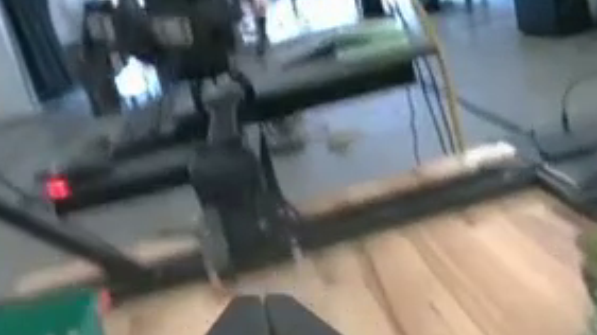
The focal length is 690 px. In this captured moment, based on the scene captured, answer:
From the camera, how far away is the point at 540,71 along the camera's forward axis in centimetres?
420.4

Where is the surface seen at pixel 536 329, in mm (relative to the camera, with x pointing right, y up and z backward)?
(205, -143, -628)

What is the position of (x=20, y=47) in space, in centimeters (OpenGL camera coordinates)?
(-210.6, 91.1, -500.2)

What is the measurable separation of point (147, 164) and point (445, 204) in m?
0.547

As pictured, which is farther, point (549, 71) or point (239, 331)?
point (549, 71)

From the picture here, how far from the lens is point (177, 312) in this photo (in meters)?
0.803

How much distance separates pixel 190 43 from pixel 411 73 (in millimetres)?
567

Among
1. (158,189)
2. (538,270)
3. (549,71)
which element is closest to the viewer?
(538,270)

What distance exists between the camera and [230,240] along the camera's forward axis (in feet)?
2.838

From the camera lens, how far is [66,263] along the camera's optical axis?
948 mm

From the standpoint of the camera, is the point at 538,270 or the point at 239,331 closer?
the point at 239,331

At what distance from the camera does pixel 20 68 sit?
5021mm

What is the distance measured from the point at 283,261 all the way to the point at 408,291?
188mm

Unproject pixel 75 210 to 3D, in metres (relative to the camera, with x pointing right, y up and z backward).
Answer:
(-0.406, -0.078, -1.204)

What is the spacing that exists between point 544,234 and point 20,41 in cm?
492.5

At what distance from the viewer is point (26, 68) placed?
5.044 meters

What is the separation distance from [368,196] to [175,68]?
0.351 meters

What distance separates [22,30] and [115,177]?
4.293 metres

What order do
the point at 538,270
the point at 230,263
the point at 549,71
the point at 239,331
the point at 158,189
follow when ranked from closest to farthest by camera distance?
1. the point at 239,331
2. the point at 538,270
3. the point at 230,263
4. the point at 158,189
5. the point at 549,71

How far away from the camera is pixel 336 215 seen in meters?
0.926

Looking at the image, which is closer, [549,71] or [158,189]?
[158,189]

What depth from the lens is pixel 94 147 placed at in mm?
1322

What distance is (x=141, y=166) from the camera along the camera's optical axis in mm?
1210
